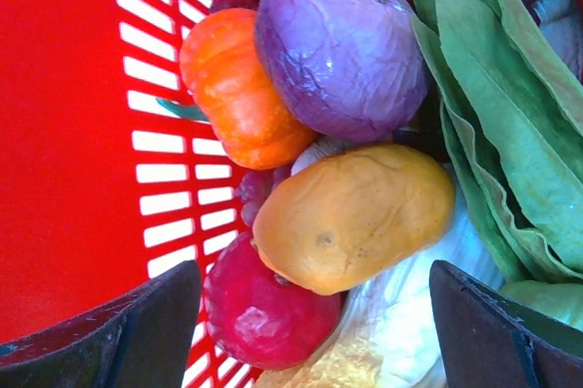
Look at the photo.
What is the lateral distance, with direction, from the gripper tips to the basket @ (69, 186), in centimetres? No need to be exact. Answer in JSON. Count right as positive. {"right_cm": -9}
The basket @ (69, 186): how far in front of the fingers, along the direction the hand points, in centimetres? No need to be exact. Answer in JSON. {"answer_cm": 3}
